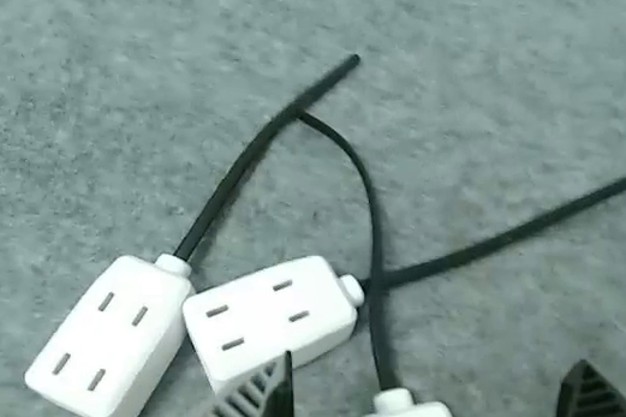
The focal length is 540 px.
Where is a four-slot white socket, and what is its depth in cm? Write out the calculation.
Position in the image: (292, 305)
Edge pixels: (195, 349), (360, 288)
Apparent size = √((360 − 195)² + (349 − 288)²) = 176 px
Physical size ≈ 5.7 cm
Depth = focal length × physical size / apparent size = 540 × 5.7 / 176 = 17.5 cm
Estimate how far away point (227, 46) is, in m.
0.247
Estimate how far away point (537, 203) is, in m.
0.216
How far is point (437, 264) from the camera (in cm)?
19.6
